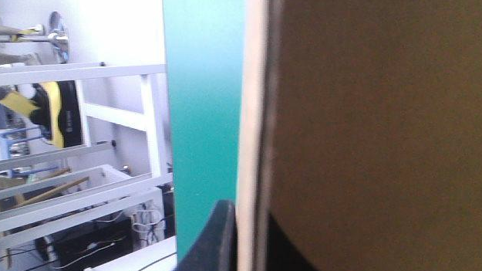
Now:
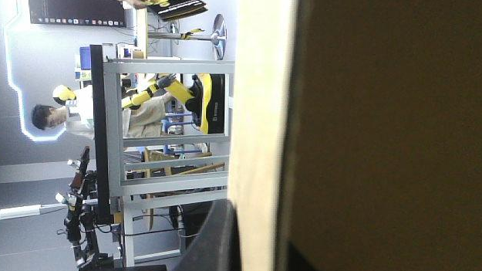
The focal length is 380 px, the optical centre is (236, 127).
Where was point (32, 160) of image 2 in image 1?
out of view
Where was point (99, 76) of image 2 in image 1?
out of view
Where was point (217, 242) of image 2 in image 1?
on the gripper
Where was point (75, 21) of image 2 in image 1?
out of view
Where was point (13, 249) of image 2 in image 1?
out of view
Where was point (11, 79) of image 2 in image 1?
out of view
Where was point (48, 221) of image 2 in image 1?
out of view
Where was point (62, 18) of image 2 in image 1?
out of view
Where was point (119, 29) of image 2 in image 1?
out of view
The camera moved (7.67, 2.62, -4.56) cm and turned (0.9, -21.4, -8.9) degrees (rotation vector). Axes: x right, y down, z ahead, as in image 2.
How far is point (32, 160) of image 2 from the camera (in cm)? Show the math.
In image 1: out of view, so can't triangulate
Depth by eye ≈ 442.4 cm
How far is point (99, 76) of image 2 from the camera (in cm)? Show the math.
In image 1: out of view, so can't triangulate
Depth by eye ≈ 112.5 cm
